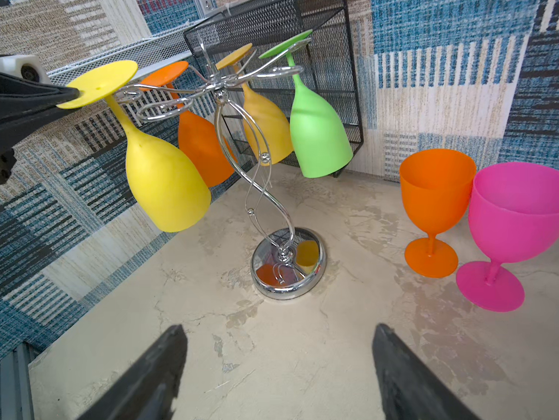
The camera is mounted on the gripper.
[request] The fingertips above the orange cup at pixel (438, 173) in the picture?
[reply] No.
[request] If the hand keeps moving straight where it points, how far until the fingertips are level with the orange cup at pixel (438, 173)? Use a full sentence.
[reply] Looking down the gripper's axis, the fingertips are behind the orange cup at pixel (438, 173) by 0.270 m.
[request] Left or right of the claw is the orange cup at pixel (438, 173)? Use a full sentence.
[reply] The side of the gripper that the orange cup at pixel (438, 173) is on is the right.
